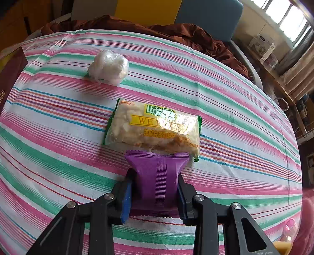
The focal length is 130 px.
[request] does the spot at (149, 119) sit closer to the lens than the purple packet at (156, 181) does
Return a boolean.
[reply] False
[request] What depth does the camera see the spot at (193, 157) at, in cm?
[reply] That's 14.2 centimetres.
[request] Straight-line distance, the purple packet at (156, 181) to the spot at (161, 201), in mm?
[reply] The distance is about 17 millimetres.
